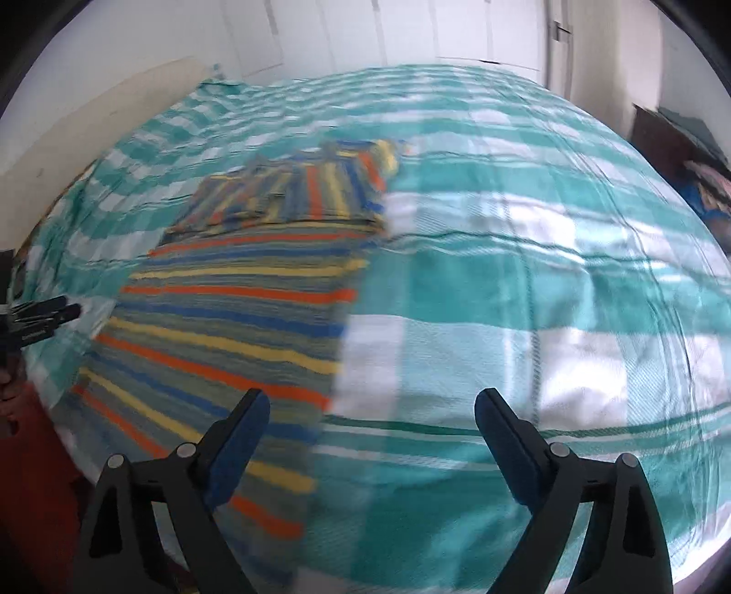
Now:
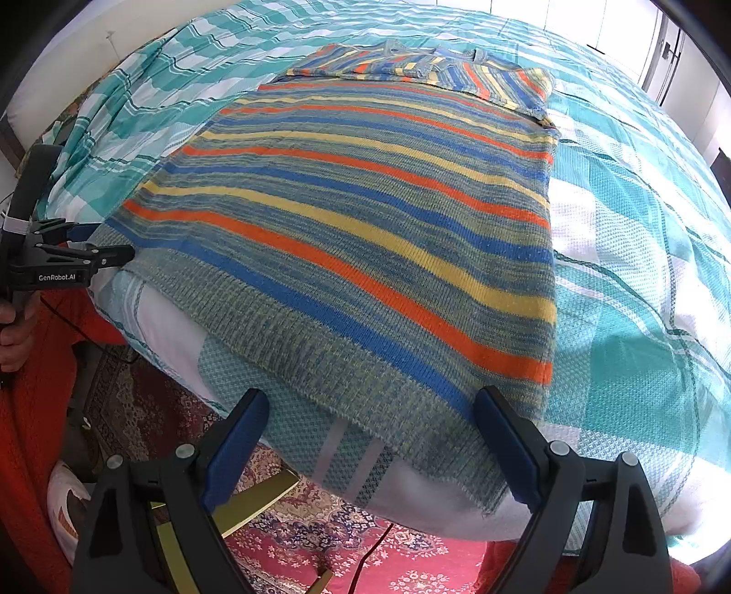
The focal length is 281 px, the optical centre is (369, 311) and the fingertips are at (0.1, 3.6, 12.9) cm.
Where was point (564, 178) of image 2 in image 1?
[369, 310]
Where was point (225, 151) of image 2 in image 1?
[123, 345]
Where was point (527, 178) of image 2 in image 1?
[313, 340]
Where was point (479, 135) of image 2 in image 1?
[285, 293]
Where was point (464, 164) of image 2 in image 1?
[262, 343]
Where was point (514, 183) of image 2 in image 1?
[298, 354]
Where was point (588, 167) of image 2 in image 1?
[411, 270]
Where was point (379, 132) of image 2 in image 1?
[208, 323]
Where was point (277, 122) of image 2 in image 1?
[151, 312]
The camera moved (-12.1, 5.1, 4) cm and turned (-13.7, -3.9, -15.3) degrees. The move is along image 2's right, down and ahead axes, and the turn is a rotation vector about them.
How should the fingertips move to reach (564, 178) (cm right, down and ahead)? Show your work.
Match in image 1: (369, 310)
Lens distortion: too large to triangulate
Depth ≈ 14.6 cm
Right of the camera ≈ 13.7 cm
Down from the camera ≈ -9.3 cm
From the fingertips = (right, down, depth) - fingertips = (13.7, -9.3, 14.6) - (0.1, 3.6, 12.9) = (13.6, -12.9, 1.7) cm
If I closed now, would that point be between the fingertips? no
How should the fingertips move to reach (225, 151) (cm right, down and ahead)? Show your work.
Match in image 1: (123, 345)
Lens distortion: too large to triangulate
Depth ≈ 18.6 cm
Right of the camera ≈ -12.1 cm
Down from the camera ≈ -13.5 cm
From the fingertips = (right, down, depth) - fingertips = (-12.1, -13.5, 18.6) - (0.1, 3.6, 12.9) = (-12.2, -17.1, 5.7) cm
If I closed now, would that point be between the fingertips? no
